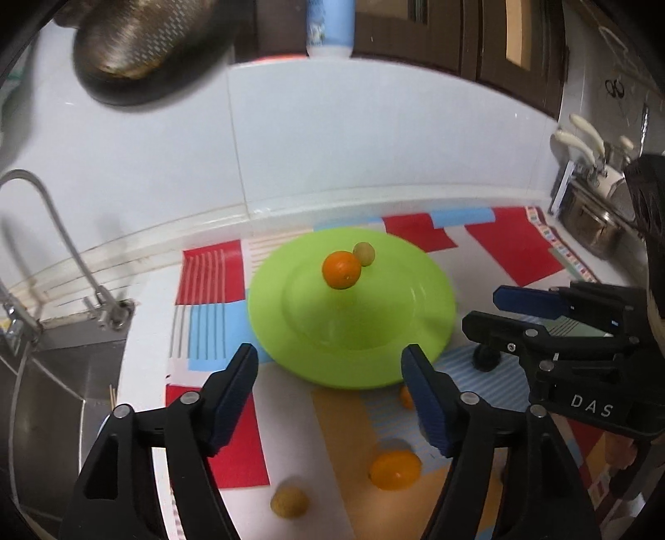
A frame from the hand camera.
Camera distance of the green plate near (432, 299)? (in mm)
Roughly 256 mm from the viewpoint.
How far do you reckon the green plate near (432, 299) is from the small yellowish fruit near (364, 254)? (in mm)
They're about 94 mm apart.
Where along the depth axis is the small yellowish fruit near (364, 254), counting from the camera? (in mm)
Estimated at 294 mm.
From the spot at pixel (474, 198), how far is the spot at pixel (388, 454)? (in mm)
Somewhere around 422 mm.
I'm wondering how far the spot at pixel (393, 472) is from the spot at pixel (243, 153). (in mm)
Straight line: 344 mm.
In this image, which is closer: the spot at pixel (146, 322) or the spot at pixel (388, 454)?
the spot at pixel (388, 454)
